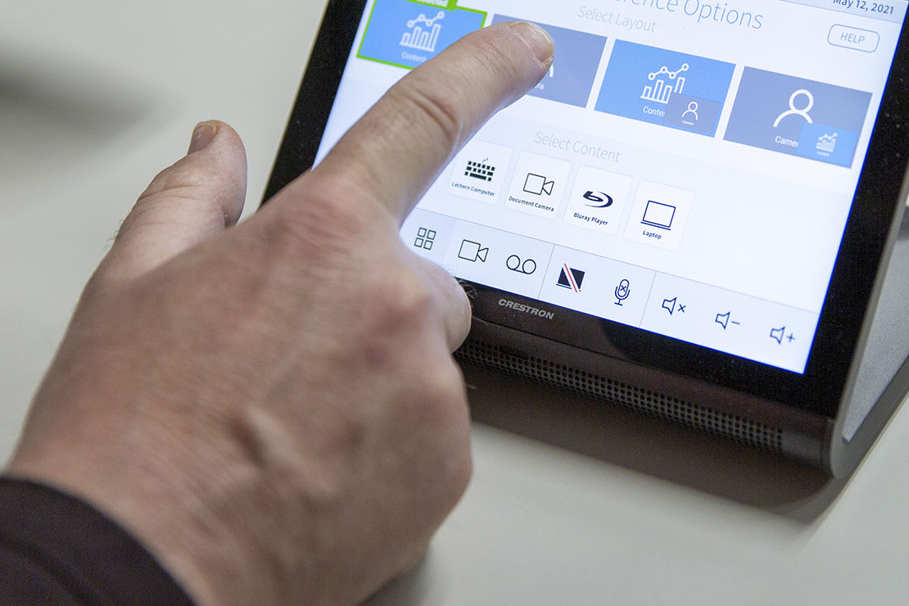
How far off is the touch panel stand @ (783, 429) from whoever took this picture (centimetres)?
approximately 65.5 cm
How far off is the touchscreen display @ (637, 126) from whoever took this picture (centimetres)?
approximately 69.0 cm
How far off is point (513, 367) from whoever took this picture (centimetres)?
approximately 70.1 cm
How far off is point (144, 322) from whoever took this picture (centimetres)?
approximately 60.4 cm
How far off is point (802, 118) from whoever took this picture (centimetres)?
approximately 67.2 cm
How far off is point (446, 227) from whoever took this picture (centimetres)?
approximately 70.0 cm
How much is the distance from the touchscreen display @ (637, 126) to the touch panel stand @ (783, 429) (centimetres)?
approximately 10.8 cm
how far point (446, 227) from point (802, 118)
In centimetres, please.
approximately 12.4 cm
